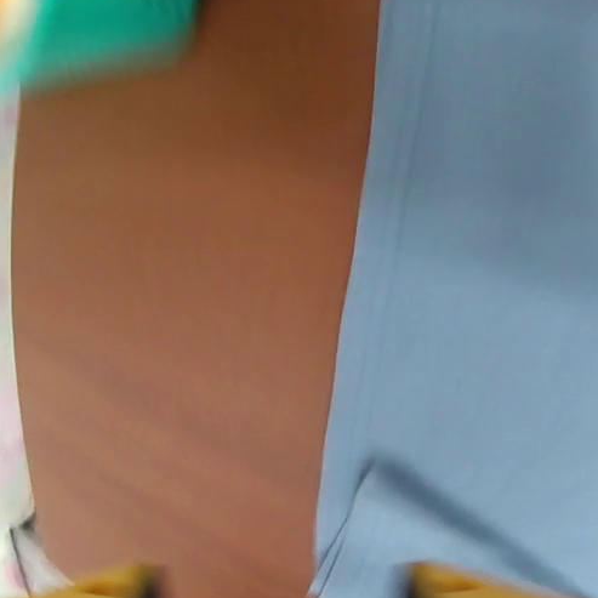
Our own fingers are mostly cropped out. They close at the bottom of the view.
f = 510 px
Left of the end effector or right of it, where's the teal basket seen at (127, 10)? Format: JSON
Answer:
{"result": "left"}
How much must you move, and which ways, to put your fingers on the cloth seen at (565, 341)? (Unit: millimetres) A rough figure will do. Format: JSON Count right and down and forward as positive.
Answer:
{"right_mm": 90, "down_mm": -11, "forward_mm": 74}
In the wrist-mounted camera's frame, is an up or a down shift needed to point at the teal basket? Format: JSON
Answer:
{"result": "up"}
